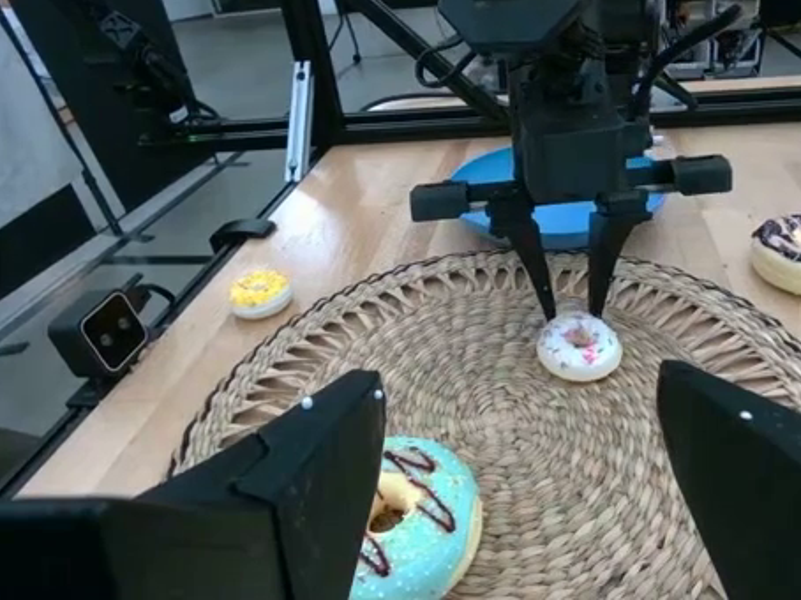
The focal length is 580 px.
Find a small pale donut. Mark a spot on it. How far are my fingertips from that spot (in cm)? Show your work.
Where the fingertips would meet: at (528, 390), depth: about 10.9 cm
Small pale donut: at (577, 343), depth: about 33.5 cm
Ahead = object depth - fingertip depth = 33.5 - 10.9 = 22.6 cm
Right of the fingertips: about 5.1 cm
Down from the fingertips: about 1.1 cm
Distance = sqrt(ahead^2 + right^2 + down^2) = sqrt(22.6^2 + 5.1^2 + 1.1^2) = 23.2 cm
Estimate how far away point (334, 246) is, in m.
0.510
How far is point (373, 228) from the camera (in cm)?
52.9
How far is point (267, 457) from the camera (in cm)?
6.7
